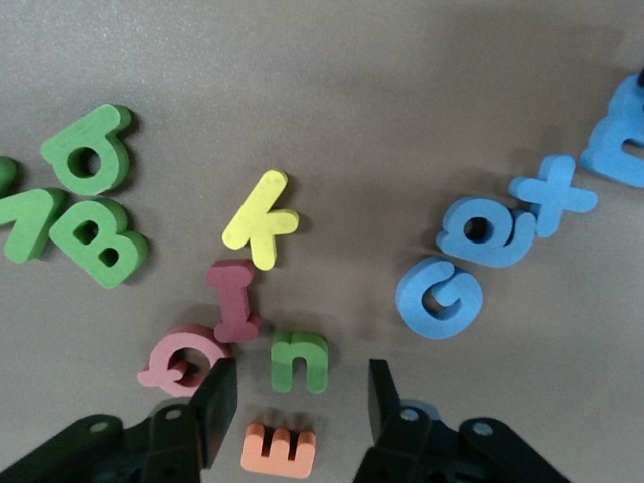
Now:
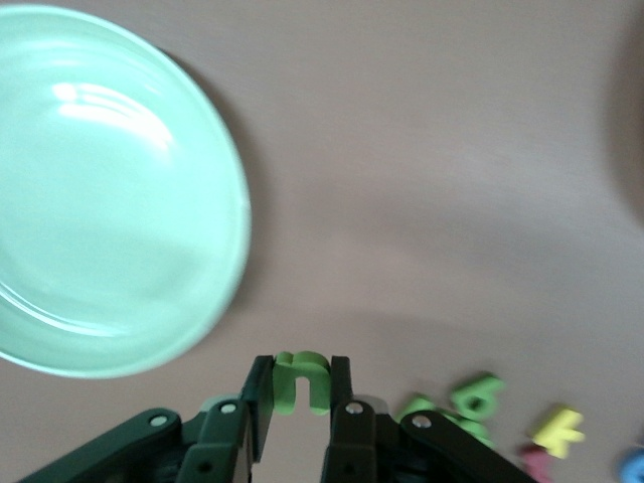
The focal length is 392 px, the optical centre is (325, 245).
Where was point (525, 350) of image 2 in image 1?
[176, 55]
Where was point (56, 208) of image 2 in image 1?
out of view
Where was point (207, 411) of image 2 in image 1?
on the gripper
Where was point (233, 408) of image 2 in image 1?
on the gripper
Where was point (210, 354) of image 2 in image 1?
out of view
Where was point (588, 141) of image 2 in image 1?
out of view
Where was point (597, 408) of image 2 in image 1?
[341, 177]
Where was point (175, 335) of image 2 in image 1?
out of view
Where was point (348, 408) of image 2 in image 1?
on the gripper
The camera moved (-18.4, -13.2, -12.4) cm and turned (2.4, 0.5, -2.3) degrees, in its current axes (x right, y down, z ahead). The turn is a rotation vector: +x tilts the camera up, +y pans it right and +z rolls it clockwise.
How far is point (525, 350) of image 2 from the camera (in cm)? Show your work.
In image 1: (176, 55)
Lens distortion: small
Without the rotation = (176, 55) rotated by (-2.4, -0.5, 2.3) degrees = (182, 69)
Parallax in x = 182 - 525 = -343 px
Pixels from centre = 182 - 325 = -143 px
Depth = (focal length × move right - pixels from centre × move ahead) / parallax = (392 × (-18.4) - (-143) × (-12.4)) / (-343) = (-7212.8 - 1773.2) / (-343) = -8986 / (-343) = 26.2 cm
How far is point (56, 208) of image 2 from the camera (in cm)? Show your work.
In image 1: out of view, so can't triangulate
Depth ≈ 23.2 cm
